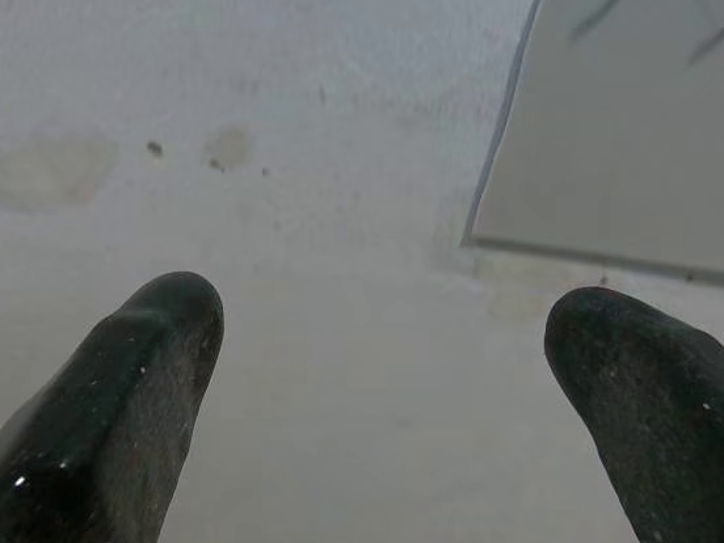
Can you tell how far the spot at pixel (584, 308) is from the camera? A rough figure will do. Answer: 9cm
What's farther from the viewpoint: the spot at pixel (176, 253) or the spot at pixel (353, 461)? Answer: The spot at pixel (353, 461)
Any idea how far the spot at pixel (522, 154) is from the spot at pixel (353, 461)? A rough figure will do. Answer: 25cm
How far is it from the spot at pixel (176, 253) over to the spot at pixel (238, 491)? A rough figure will do. Answer: 20cm
